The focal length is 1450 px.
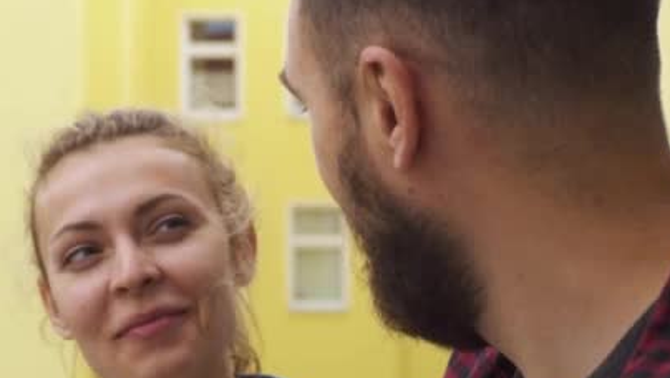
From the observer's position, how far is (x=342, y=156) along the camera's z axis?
2.49 ft

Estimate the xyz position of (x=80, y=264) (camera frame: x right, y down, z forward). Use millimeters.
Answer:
(-187, 55, 1059)

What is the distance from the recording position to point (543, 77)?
0.71 metres

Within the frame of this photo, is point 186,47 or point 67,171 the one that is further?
point 186,47

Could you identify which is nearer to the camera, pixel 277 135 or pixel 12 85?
pixel 12 85

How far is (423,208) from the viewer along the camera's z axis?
738 mm

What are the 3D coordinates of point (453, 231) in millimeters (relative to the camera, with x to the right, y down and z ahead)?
(60, 21, 737)

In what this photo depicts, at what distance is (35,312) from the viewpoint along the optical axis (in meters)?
1.31

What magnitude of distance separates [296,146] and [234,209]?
293 inches

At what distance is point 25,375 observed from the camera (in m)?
6.54

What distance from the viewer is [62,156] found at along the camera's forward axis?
3.71 feet

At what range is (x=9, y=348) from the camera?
251 inches

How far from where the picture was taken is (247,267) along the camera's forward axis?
1.12 meters

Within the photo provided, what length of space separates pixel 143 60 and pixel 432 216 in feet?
27.0

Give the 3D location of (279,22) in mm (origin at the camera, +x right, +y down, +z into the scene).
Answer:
(-335, -1006, 8743)

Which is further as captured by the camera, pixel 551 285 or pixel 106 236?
pixel 106 236

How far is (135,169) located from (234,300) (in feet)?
0.41

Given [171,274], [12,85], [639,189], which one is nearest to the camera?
[639,189]

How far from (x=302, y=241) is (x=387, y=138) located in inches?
333

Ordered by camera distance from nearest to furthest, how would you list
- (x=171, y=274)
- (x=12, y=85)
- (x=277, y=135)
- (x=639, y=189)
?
(x=639, y=189) < (x=171, y=274) < (x=12, y=85) < (x=277, y=135)

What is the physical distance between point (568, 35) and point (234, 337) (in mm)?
473

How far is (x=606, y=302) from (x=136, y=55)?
27.0ft

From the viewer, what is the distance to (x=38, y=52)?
23.1ft
